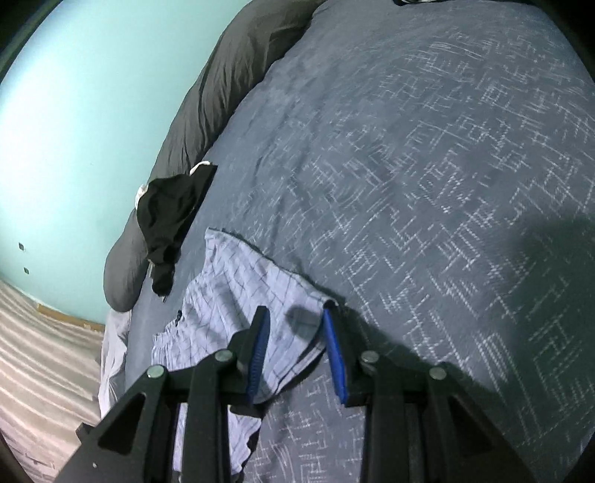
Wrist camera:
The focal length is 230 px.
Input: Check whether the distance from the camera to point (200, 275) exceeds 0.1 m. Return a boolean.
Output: True
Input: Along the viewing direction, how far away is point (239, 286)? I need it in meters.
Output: 0.200 m.
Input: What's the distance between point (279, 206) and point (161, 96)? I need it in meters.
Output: 1.036 m.
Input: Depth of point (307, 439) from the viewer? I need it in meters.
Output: 0.098 m.
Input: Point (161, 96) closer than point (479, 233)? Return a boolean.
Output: False
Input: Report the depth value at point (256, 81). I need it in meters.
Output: 0.598 m.
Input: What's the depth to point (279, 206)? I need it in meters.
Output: 0.206 m.
